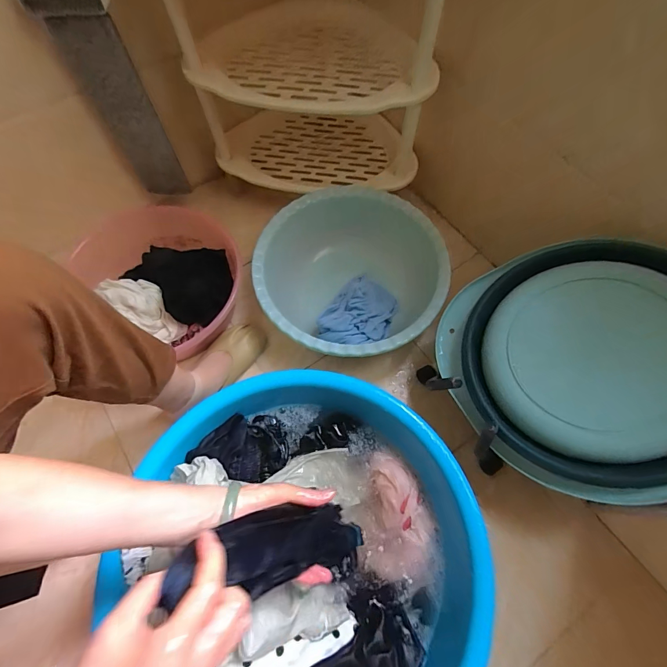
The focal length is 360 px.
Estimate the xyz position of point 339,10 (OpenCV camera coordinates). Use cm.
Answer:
(1.3, -70.3, 77.6)

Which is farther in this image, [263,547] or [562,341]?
[562,341]

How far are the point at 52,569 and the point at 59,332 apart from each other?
1.714 ft

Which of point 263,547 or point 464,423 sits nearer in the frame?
point 263,547

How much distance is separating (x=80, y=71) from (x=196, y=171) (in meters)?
0.310

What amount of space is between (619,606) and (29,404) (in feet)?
2.759

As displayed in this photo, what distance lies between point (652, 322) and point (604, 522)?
1.209 ft

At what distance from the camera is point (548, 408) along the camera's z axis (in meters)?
0.483

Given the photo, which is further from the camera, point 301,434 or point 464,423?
point 464,423

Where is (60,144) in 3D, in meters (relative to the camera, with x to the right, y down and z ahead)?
(-0.533, -0.369, 0.696)

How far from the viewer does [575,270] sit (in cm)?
52.1

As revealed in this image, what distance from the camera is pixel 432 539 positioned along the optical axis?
0.536 metres

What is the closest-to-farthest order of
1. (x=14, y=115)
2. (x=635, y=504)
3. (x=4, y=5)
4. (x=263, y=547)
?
(x=263, y=547)
(x=635, y=504)
(x=4, y=5)
(x=14, y=115)

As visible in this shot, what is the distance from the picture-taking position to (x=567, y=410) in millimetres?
471

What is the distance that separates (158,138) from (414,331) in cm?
62.8

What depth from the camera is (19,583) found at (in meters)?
0.394

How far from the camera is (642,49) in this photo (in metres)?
0.465

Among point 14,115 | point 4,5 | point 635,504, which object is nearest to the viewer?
point 635,504

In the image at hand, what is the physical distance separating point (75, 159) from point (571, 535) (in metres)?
1.158

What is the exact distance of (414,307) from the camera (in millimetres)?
760

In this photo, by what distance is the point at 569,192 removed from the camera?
654 mm

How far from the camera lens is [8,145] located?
662 millimetres

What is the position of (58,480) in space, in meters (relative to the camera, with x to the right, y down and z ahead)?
(-0.223, 0.120, 0.291)
